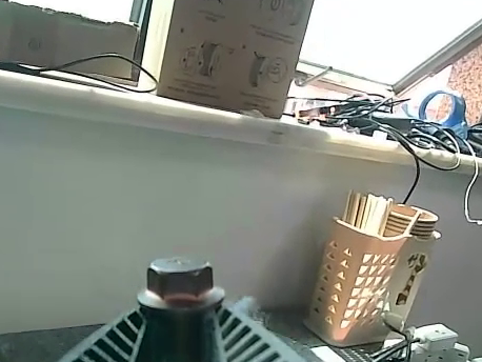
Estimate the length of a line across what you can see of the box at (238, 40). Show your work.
Physical size ≈ 19.6 cm
Edges: (150, 25), (299, 51)
Apparent size = √((299 - 150)² + (51 - 25)²) = 151 px
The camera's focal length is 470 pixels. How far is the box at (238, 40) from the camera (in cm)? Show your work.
Distance from the camera = focal length · physical size / apparent size = 470 · 19.6 / 151 = 61.0 cm
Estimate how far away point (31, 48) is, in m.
0.424
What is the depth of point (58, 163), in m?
0.477
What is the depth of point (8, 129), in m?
0.443
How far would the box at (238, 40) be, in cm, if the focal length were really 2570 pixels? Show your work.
Distance from the camera = focal length · physical size / apparent size = 2570 · 19.6 / 151 = 333.6 cm
